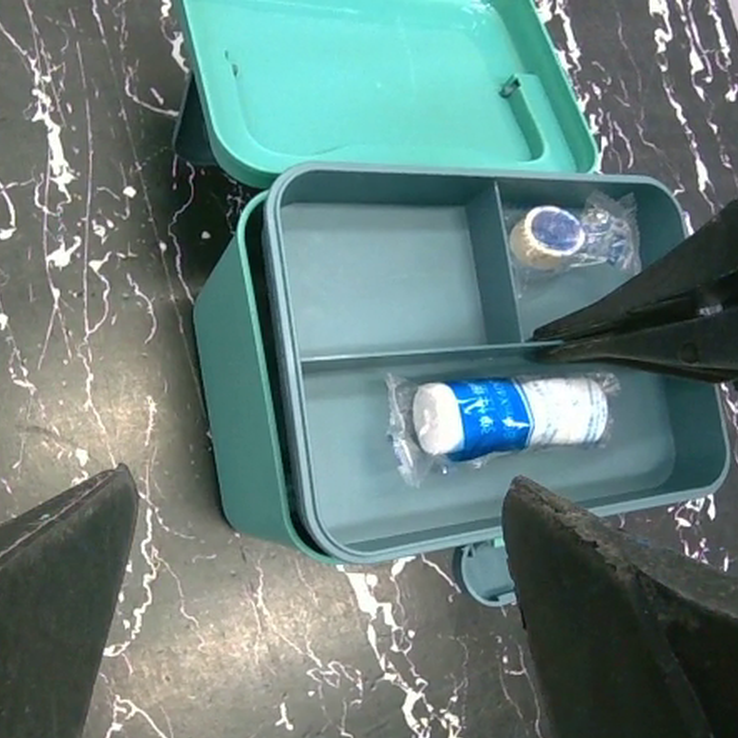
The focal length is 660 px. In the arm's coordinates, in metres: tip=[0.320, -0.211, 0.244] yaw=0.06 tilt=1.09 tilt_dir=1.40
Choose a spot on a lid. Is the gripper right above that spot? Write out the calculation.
Lid: pixel (437, 84)
Spot straight below the gripper: (153, 501)
Gap right in the picture ≈ 0.131 m
Gap up in the picture ≈ 0.235 m
Picture right, in the arm's axes = (cos(yaw), sin(yaw)) = (cos(0.06), sin(0.06)) = (0.998, 0.060)
Picture up, in the arm's axes = (-sin(yaw), cos(yaw)) = (-0.060, 0.998)
Move = gap right × picture right + gap up × picture up = 0.131 × (0.998, 0.060) + 0.235 × (-0.060, 0.998) = (0.117, 0.242) m
New position = tip + move = (0.320, -0.211) + (0.117, 0.242) = (0.437, 0.031) m
Distance to move = √(0.117² + 0.242²) = 0.269 m
Lined up (within 0.02 m)? 0.269 ≥ 0.02, so no
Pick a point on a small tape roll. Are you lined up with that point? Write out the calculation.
Small tape roll: pixel (547, 237)
Spot straight below the gripper: (153, 501)
Gap right in the picture ≈ 0.146 m
Gap up in the picture ≈ 0.119 m
Picture right, in the arm's axes = (cos(yaw), sin(yaw)) = (cos(0.06), sin(0.06)) = (0.998, 0.060)
Picture up, in the arm's axes = (-sin(yaw), cos(yaw)) = (-0.060, 0.998)
Move = gap right × picture right + gap up × picture up = 0.146 × (0.998, 0.060) + 0.119 × (-0.060, 0.998) = (0.139, 0.128) m
New position = tip + move = (0.320, -0.211) + (0.139, 0.128) = (0.459, -0.083) m
Distance to move = √(0.139² + 0.128²) = 0.189 m
Lined up (within 0.02 m)? 0.189 ≥ 0.02, so no
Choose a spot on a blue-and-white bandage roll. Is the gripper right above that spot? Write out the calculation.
Blue-and-white bandage roll: pixel (465, 420)
Spot straight below the gripper: (153, 501)
Gap right in the picture ≈ 0.094 m
Gap up in the picture ≈ 0.031 m
Picture right, in the arm's axes = (cos(yaw), sin(yaw)) = (cos(0.06), sin(0.06)) = (0.998, 0.060)
Picture up, in the arm's axes = (-sin(yaw), cos(yaw)) = (-0.060, 0.998)
Move = gap right × picture right + gap up × picture up = 0.094 × (0.998, 0.060) + 0.031 × (-0.060, 0.998) = (0.092, 0.037) m
New position = tip + move = (0.320, -0.211) + (0.092, 0.037) = (0.412, -0.174) m
Distance to move = √(0.092² + 0.037²) = 0.099 m
Lined up (within 0.02 m)? 0.099 ≥ 0.02, so no
